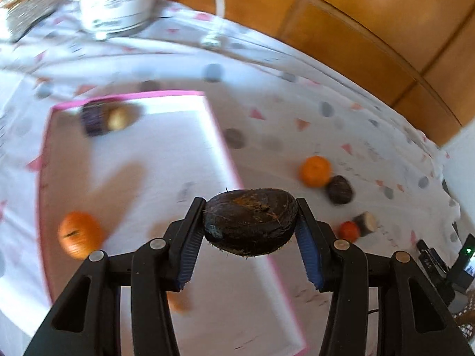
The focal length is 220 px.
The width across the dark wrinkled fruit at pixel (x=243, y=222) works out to 4.3 cm.
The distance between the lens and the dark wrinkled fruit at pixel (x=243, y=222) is 8.9 cm.
